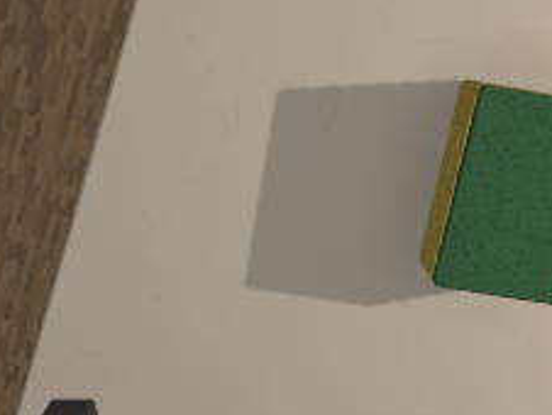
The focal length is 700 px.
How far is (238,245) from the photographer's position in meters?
0.402

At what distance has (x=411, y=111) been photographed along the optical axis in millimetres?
385

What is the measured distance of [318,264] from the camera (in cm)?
40.6

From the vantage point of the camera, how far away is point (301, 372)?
1.388 feet

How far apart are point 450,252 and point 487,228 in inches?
0.87

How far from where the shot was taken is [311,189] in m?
0.395

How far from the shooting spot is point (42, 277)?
1123 millimetres

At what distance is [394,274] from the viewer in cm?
40.8

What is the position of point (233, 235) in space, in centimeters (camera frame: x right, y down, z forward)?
(-2.4, 1.6, 40.1)

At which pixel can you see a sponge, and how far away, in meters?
(514, 191), 0.355 meters

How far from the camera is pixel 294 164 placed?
39.1 centimetres

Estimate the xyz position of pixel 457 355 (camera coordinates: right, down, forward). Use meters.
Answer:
(0.110, 0.089, 0.422)
